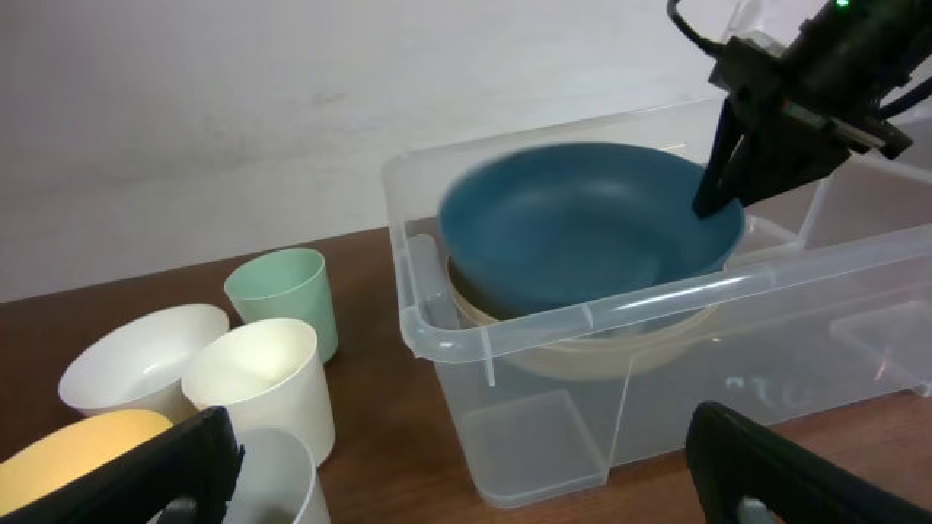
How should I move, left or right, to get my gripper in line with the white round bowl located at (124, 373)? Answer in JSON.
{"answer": "left"}

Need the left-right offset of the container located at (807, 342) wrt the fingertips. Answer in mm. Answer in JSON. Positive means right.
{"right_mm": 180}

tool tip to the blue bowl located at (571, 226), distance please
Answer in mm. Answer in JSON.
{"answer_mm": 288}

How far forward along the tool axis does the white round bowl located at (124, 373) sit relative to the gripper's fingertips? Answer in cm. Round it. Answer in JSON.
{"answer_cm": 24}

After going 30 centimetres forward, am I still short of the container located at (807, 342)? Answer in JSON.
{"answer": false}

